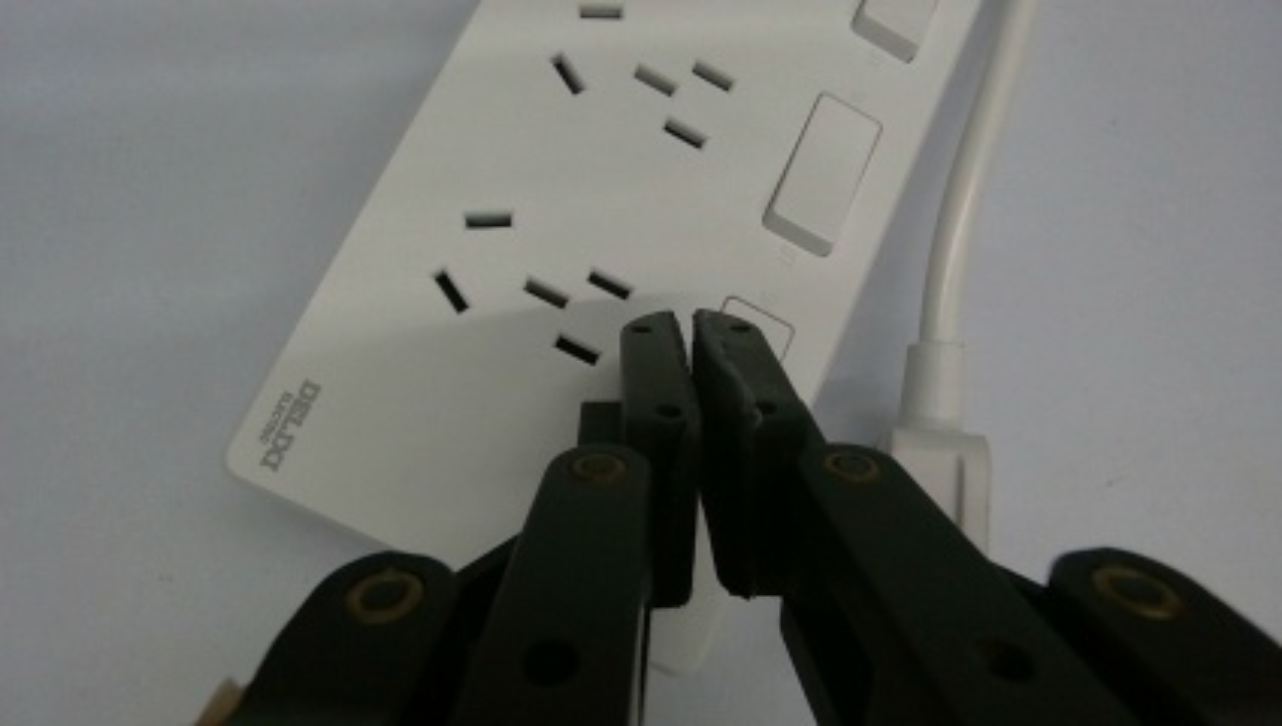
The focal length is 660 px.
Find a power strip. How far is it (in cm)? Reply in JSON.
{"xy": [657, 155], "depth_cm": 11.7}
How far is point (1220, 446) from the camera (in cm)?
16.2
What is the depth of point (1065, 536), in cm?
15.2
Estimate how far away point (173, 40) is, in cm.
12.8
